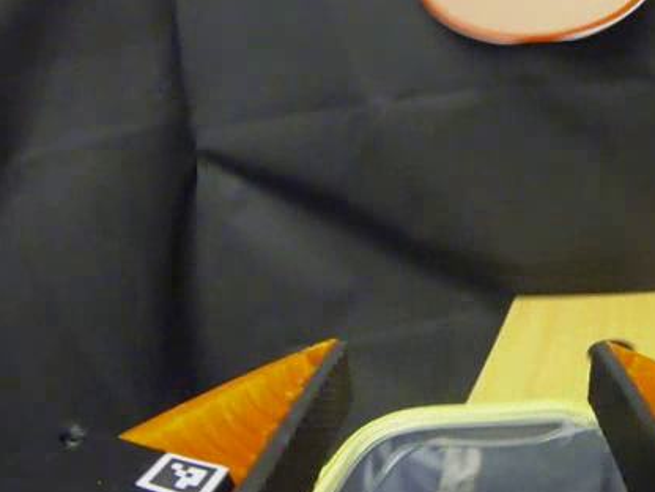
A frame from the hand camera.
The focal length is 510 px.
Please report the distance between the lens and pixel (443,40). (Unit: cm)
54.8
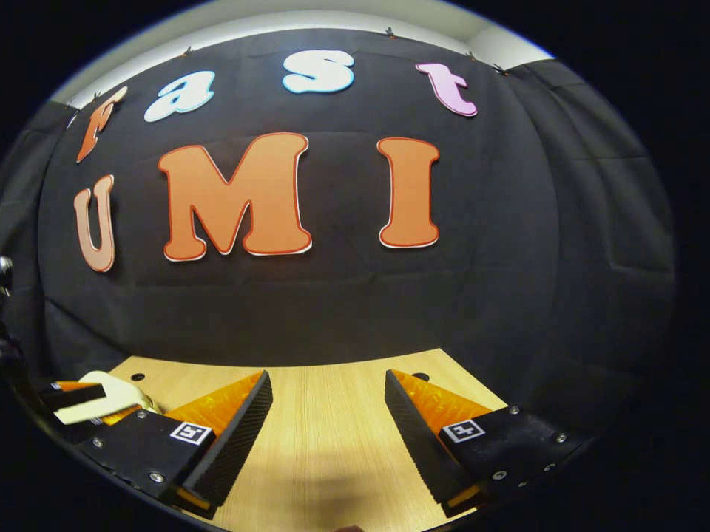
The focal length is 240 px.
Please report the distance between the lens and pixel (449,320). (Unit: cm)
64.4
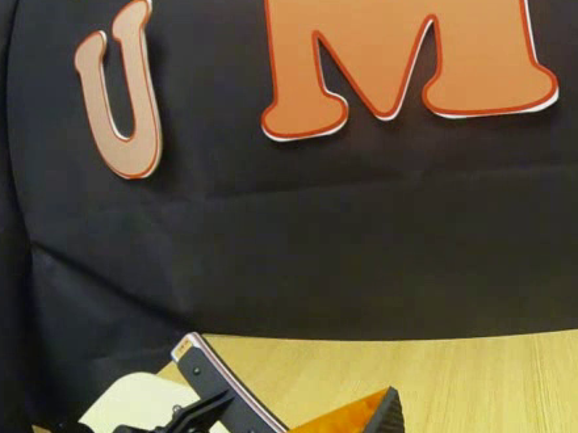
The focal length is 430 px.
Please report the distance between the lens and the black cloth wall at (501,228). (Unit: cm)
46.4
